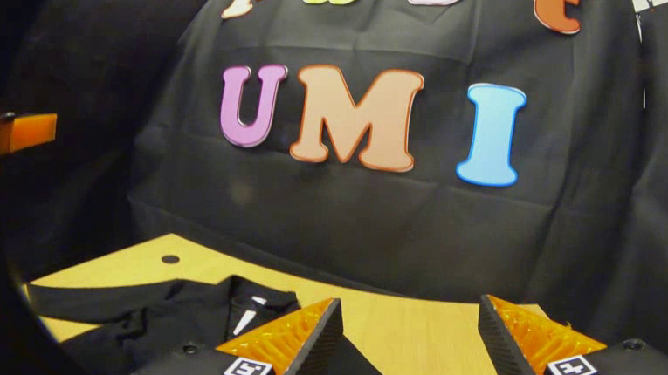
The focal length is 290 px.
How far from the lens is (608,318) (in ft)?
1.564

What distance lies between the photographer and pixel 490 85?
2.102 ft

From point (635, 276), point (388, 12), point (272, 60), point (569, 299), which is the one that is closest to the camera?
point (635, 276)

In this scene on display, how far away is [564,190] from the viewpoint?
580mm

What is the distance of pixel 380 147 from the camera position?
0.767 metres

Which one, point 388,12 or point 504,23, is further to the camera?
point 388,12

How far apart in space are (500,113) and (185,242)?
3.417ft

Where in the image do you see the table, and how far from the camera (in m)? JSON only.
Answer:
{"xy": [413, 330], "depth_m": 0.501}

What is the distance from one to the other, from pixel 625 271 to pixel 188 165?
1.535 metres

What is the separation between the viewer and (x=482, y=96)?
0.651m

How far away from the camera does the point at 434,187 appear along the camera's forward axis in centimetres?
71.8

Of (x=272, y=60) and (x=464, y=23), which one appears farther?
(x=272, y=60)

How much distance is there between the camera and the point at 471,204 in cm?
68.2

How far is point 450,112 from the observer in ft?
2.260

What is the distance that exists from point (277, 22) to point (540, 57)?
0.866 m

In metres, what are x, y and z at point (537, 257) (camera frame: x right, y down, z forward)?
(0.539, 0.219, 0.616)

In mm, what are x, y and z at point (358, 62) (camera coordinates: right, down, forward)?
(53, -414, 770)

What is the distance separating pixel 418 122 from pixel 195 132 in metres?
0.805
